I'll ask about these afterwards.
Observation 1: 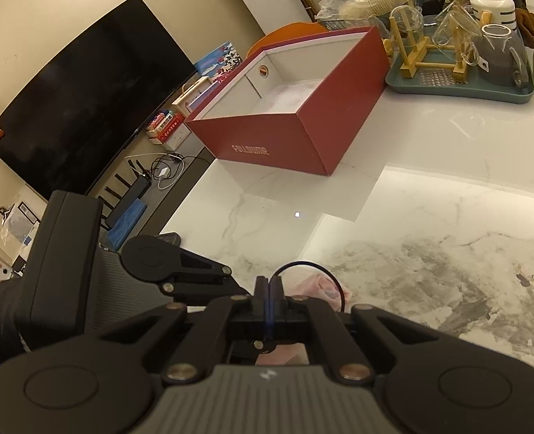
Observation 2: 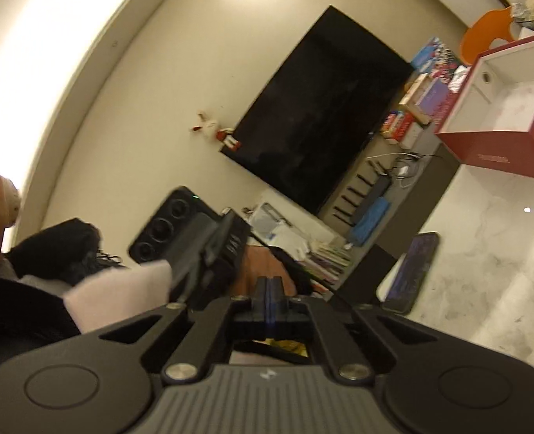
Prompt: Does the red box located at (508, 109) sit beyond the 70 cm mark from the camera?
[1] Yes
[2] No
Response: 2

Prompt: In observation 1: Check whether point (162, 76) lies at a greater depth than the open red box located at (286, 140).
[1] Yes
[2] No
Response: 1

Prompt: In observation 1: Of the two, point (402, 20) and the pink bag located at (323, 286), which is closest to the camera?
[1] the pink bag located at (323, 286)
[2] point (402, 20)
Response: 1

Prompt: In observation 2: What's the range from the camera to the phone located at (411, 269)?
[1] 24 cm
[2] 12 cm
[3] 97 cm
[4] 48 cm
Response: 4

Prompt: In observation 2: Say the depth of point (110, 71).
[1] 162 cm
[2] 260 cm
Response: 1

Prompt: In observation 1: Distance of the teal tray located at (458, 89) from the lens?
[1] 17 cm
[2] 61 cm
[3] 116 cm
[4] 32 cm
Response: 4

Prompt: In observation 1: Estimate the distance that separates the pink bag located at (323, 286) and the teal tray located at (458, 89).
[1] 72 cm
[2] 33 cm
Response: 2

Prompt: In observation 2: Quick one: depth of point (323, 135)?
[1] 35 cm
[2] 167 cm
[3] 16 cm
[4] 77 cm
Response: 2

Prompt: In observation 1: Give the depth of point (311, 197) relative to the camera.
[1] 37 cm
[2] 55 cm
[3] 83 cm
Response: 1

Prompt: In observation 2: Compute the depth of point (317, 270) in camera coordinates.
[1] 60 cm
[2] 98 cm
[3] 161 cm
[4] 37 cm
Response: 3

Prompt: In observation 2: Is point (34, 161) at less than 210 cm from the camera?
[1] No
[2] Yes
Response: 2

